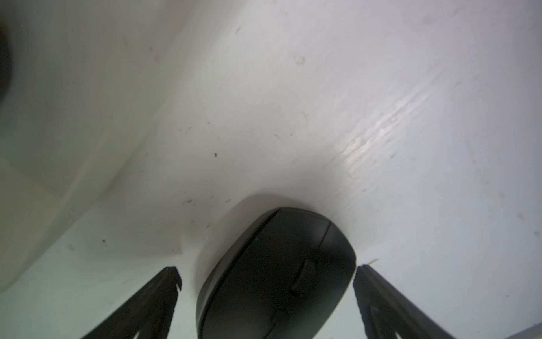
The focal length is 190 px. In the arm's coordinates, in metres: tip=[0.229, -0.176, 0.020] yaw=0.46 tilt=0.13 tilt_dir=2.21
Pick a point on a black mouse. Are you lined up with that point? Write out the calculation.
Black mouse: pixel (273, 288)
Spot straight below the gripper: (268, 274)
Gap right in the picture ≈ 0.003 m
Gap up in the picture ≈ -0.005 m
Picture right, in the arm's axes = (cos(yaw), sin(yaw)) = (cos(0.46), sin(0.46)) = (0.896, 0.444)
Picture up, in the arm's axes = (-sin(yaw), cos(yaw)) = (-0.444, 0.896)
Move = gap right · picture right + gap up · picture up = 0.003 · (0.896, 0.444) + (-0.005) · (-0.444, 0.896) = (0.005, -0.003) m
Goal = tip + move = (0.229, -0.176) + (0.005, -0.003) = (0.234, -0.179) m
Distance to move = √(0.005² + (-0.003)²) = 0.006 m
Lined up (within 0.02 m)? 0.006 < 0.02, so yes
